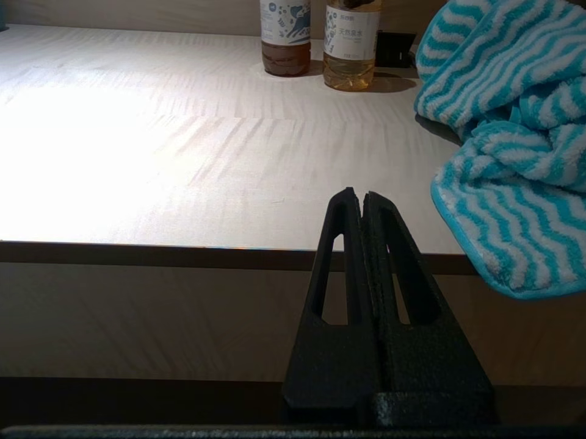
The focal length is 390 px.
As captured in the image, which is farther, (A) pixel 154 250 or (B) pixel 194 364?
(B) pixel 194 364

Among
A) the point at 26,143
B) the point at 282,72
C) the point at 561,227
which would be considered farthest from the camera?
the point at 282,72

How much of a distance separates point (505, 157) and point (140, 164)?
0.30m

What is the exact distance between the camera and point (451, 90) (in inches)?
14.53

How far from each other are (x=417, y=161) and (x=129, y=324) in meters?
0.28

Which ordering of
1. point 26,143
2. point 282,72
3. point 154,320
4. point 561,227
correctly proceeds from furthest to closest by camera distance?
point 282,72 > point 26,143 > point 154,320 > point 561,227

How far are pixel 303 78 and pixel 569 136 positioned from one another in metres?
0.34

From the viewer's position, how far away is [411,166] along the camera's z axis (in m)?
0.35

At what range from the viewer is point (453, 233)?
275 millimetres

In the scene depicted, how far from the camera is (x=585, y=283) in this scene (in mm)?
241

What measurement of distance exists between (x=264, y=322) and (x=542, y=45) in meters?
0.32

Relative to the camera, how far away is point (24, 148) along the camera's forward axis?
0.37m

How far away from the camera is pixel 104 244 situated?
10.64 inches

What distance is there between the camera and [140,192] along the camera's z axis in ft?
1.04

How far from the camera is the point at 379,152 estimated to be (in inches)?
14.46

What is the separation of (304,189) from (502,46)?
0.748 feet

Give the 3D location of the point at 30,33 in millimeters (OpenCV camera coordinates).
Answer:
(-415, -296, 665)

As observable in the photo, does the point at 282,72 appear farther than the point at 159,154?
Yes

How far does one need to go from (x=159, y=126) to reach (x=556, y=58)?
1.185 feet

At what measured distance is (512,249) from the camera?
25.8 cm

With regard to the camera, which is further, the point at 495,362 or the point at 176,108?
the point at 176,108

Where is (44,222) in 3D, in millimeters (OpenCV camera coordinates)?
(-172, 2, 289)

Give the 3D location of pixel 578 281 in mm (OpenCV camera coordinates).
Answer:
(191, 42, 242)
